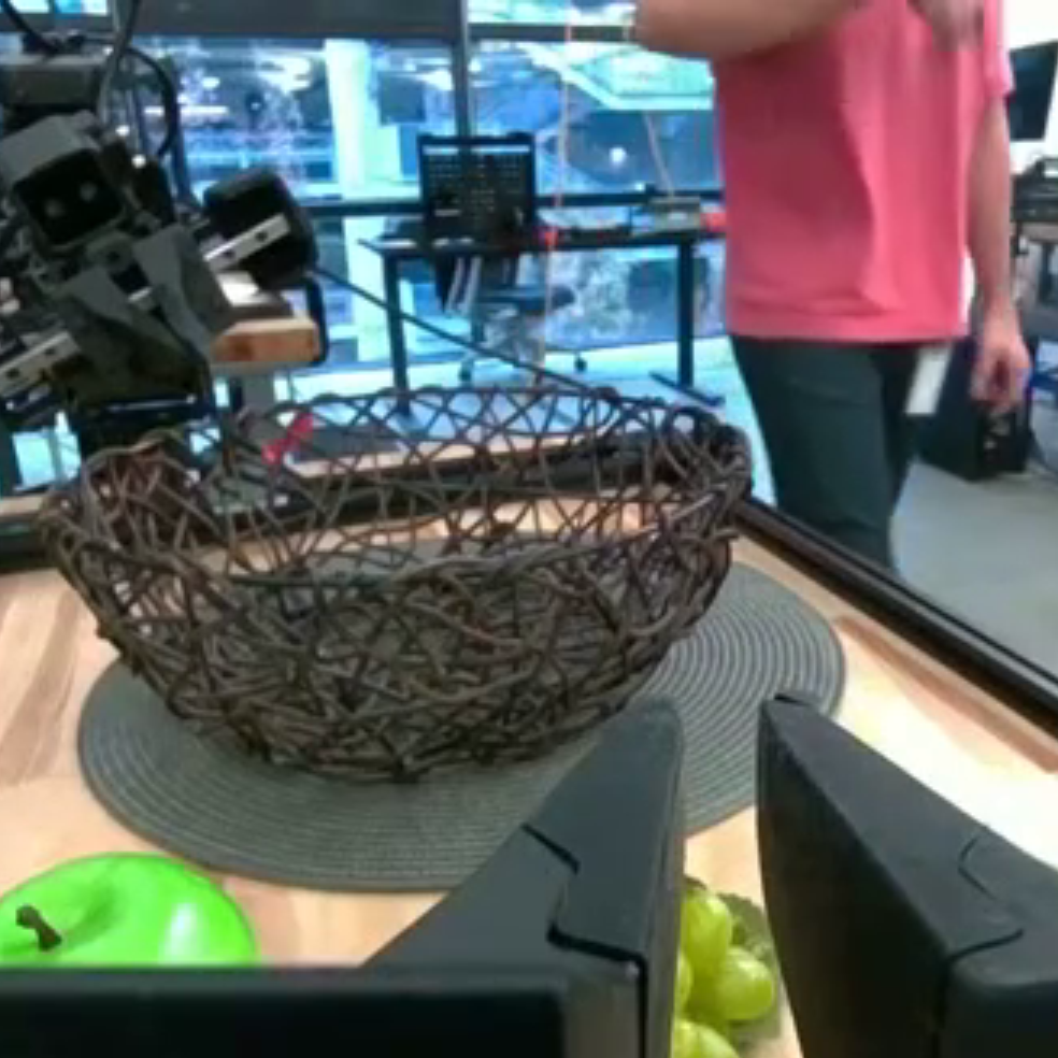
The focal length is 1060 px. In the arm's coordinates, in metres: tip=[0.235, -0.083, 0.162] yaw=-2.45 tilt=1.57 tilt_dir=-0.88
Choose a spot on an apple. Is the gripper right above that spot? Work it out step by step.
Apple: pixel (120, 908)
Where the gripper would land: below the image
Error right in the image ≈ -0.136 m
Error up in the image ≈ 0.113 m
Image right, in the arm's axes = (cos(yaw), sin(yaw)) = (cos(-2.45), sin(-2.45)) = (-0.770, -0.638)
Image up, in the arm's axes = (-sin(yaw), cos(yaw)) = (0.638, -0.770)
Move = error right × image right + error up × image up = -0.136 × (-0.770, -0.638) + 0.113 × (0.638, -0.770) = (0.177, 0.000) m
New position = tip + move = (0.235, -0.083) + (0.177, 0.000) = (0.412, -0.083) m
Length of the move = √(0.177² + 0.000²) = 0.177 m
Lined up (within 0.02 m)? 0.177 ≥ 0.02, so no
